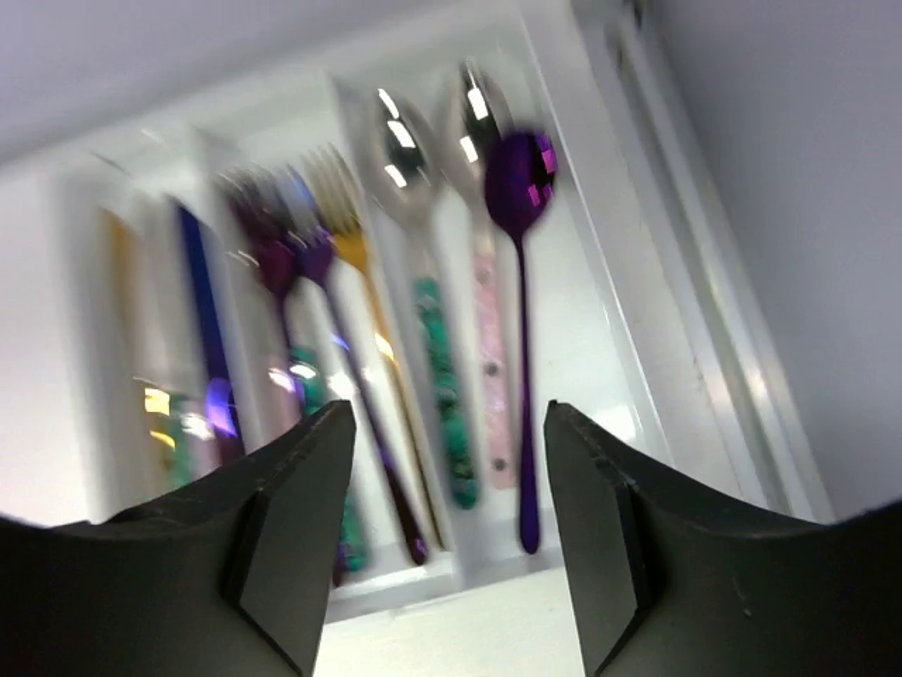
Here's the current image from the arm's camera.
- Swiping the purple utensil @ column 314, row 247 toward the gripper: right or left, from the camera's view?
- right
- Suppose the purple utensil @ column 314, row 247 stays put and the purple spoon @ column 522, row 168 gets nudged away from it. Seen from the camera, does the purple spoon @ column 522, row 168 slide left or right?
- right
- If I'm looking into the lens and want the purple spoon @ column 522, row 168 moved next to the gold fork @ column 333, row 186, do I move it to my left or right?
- right
